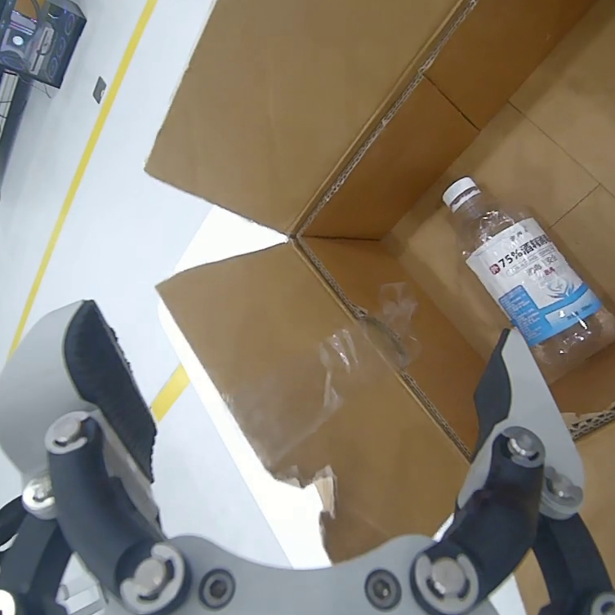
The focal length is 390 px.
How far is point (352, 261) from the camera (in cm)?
38.1
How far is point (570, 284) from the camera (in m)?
0.301
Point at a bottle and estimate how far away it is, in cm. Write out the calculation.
Position in the image: (536, 283)
Endpoints: (461, 178), (587, 357)
Size in pixels = sqrt((587 - 461)^2 + (357 - 178)^2) = 219 px
Real size ≈ 18.8 cm
Depth = focal length * real size / size in pixels = 390 * 18.8 / 219 = 33.5 cm
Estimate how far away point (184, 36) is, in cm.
163.0
